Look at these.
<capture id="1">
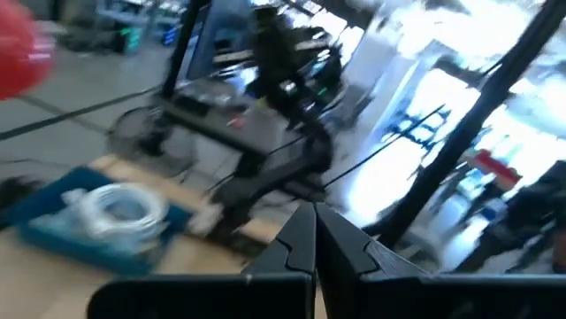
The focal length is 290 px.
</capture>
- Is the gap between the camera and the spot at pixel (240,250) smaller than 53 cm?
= No.
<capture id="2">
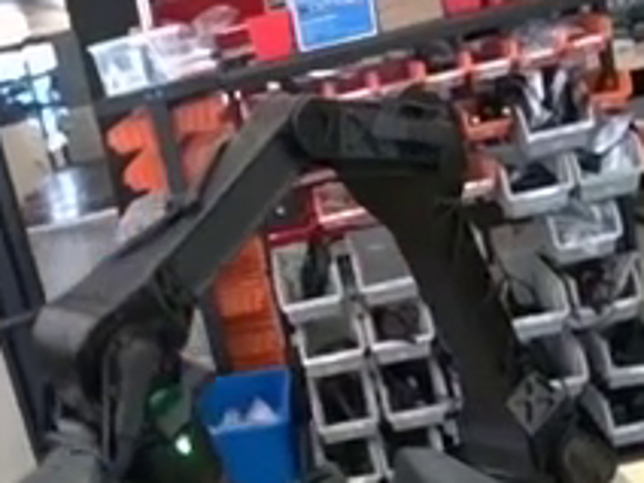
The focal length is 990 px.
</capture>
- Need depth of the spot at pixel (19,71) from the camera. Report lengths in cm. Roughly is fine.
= 466
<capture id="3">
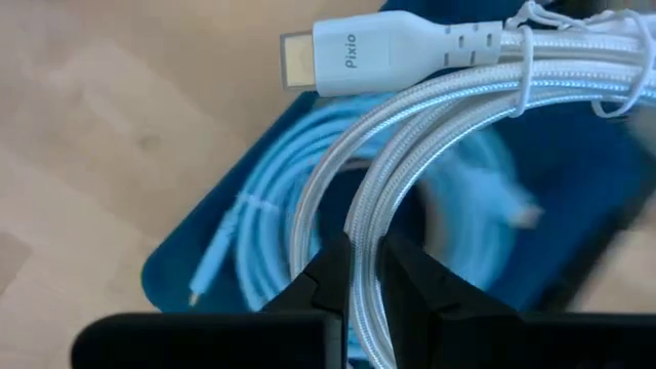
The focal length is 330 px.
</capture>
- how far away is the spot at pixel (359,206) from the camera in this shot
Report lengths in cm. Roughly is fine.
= 10
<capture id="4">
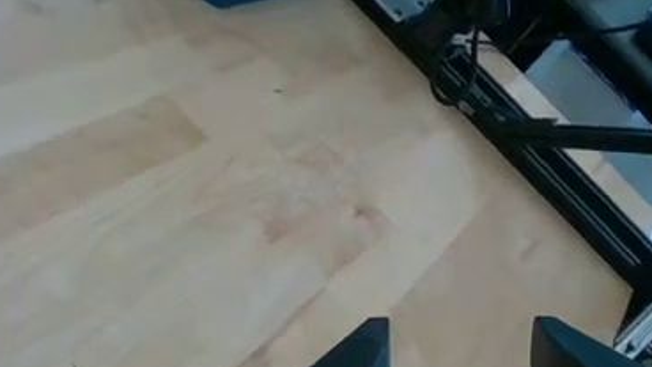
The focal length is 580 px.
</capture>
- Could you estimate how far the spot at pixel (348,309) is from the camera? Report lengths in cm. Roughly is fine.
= 42
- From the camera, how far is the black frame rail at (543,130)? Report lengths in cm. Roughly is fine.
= 60
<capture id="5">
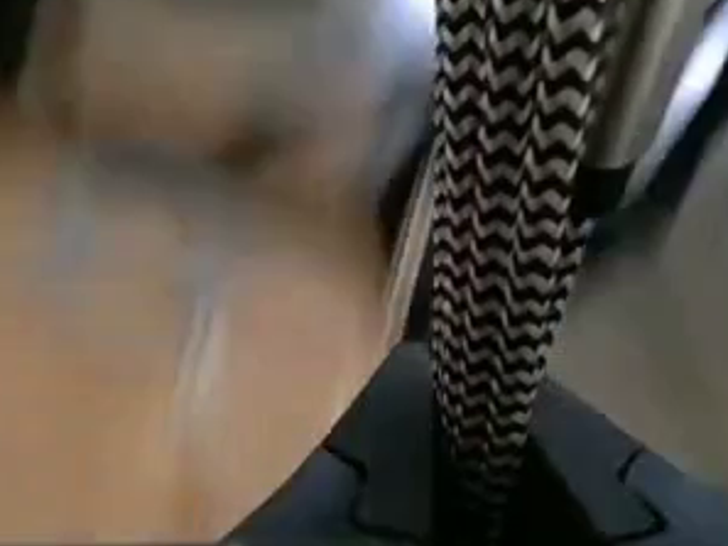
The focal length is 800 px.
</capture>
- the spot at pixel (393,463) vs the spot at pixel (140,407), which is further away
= spot at pixel (140,407)
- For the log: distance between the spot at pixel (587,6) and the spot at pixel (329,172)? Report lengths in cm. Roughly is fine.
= 79
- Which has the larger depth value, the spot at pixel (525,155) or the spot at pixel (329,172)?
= spot at pixel (329,172)
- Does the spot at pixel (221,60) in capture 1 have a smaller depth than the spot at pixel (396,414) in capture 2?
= Yes.
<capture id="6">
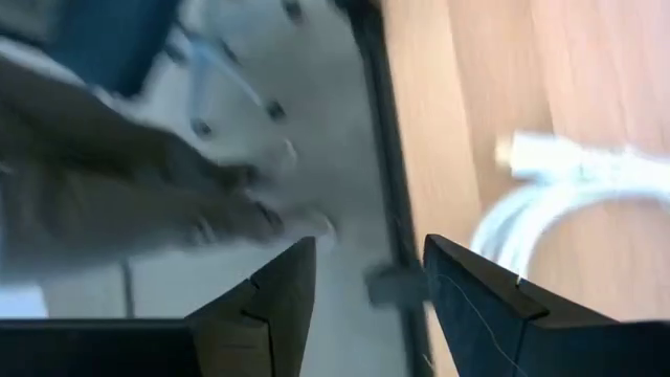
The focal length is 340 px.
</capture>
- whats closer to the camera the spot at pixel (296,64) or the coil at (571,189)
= coil at (571,189)
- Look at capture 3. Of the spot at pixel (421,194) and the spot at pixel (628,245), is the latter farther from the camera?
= Yes.
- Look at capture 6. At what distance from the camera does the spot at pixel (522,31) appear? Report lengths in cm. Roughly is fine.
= 20
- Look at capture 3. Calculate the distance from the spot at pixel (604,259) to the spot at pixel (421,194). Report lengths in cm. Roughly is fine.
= 20
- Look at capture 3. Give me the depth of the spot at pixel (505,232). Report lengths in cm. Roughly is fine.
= 24
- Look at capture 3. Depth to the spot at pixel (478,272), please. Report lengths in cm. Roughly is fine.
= 24
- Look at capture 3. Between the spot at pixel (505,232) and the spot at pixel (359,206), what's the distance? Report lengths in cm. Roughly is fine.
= 19
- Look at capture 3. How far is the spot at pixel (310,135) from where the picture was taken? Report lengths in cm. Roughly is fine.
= 22
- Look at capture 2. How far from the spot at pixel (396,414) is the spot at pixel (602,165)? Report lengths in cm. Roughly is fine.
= 73
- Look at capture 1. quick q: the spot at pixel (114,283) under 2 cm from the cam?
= No.
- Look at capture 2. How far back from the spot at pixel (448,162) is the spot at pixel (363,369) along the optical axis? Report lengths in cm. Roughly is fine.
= 175
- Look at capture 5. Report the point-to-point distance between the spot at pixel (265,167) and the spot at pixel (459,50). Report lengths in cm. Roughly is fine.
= 75
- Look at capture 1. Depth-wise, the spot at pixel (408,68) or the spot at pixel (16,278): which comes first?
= spot at pixel (16,278)
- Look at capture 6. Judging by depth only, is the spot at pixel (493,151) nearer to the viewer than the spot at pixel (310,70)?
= Yes.
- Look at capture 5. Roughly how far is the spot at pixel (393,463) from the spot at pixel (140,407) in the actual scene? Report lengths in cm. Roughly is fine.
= 51
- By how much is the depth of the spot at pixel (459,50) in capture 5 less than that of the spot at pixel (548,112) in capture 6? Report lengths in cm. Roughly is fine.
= 13
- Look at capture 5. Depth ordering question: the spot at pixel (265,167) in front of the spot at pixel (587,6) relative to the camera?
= No.
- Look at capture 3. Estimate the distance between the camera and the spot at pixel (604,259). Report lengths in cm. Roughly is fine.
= 29
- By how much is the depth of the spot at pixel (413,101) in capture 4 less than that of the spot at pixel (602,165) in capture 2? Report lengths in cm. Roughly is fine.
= 176
